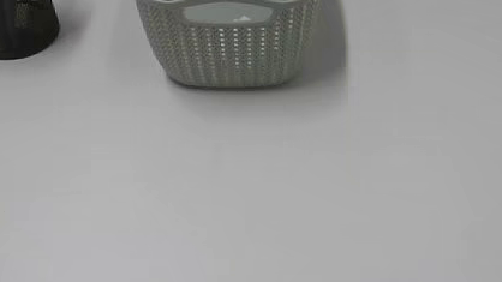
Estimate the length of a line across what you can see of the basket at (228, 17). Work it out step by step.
Actual size ~ 12.9 cm
Opposite edges: (142, 19), (315, 19)
Size in the image = 315 - 142 = 173 px
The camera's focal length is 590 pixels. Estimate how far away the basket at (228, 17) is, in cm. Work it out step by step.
Distance = focal length * actual size / size in the image = 590 * 12.9 / 173 = 44.0 cm
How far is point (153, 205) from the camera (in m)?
0.414
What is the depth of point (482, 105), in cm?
47.8
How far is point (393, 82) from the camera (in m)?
0.495
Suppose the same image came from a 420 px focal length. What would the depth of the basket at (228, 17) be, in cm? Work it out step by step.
Distance = focal length * actual size / size in the image = 420 * 12.9 / 173 = 31.3 cm
